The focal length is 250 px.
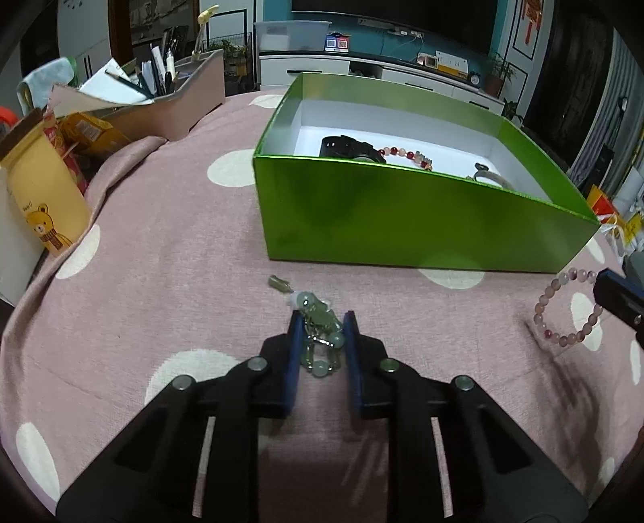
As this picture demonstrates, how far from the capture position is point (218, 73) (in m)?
0.297

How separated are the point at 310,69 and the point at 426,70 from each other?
0.844 meters

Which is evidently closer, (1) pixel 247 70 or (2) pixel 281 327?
(2) pixel 281 327

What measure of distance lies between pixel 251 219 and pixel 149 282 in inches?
3.43

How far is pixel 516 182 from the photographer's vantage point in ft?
0.743

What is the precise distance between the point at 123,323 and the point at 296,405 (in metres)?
0.119

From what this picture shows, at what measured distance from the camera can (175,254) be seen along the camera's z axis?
0.151 m

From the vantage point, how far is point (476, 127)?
9.74 inches

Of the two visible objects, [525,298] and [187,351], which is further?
[525,298]

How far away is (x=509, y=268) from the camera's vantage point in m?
0.155

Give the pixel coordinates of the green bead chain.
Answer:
[319,329]

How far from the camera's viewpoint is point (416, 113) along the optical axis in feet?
0.811

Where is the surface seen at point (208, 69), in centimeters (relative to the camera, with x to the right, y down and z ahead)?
(-16.9, -27.7, 26.3)

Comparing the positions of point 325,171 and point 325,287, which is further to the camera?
point 325,287

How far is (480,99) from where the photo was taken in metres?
1.437

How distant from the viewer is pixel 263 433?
9.2 centimetres

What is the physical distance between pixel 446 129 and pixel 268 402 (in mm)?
333

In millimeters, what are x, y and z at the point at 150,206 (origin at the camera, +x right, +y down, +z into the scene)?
(-153, -43, 179)
